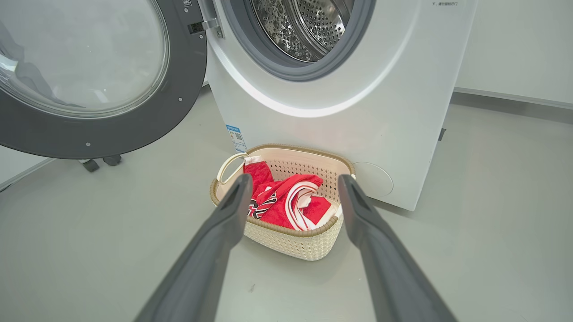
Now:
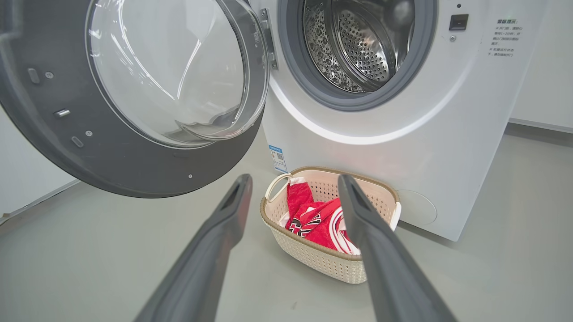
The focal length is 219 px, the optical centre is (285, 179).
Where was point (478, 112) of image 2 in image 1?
[423, 75]
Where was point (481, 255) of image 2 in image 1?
[434, 222]
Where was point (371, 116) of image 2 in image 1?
[322, 86]
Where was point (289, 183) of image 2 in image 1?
[244, 163]
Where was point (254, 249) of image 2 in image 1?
hidden
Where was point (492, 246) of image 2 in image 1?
[445, 214]
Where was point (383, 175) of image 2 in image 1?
[338, 148]
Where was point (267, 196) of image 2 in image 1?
[218, 177]
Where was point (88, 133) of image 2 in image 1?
out of view
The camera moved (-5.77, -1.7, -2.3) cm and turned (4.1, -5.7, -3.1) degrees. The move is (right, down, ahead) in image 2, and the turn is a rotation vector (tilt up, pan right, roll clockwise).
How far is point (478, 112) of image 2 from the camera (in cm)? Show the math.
Match in image 1: (423, 75)
Lens distortion: too large to triangulate
Depth ≈ 33.2 cm
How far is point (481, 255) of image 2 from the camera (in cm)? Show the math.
Match in image 1: (434, 222)
Lens distortion: too large to triangulate
Depth ≈ 46.3 cm
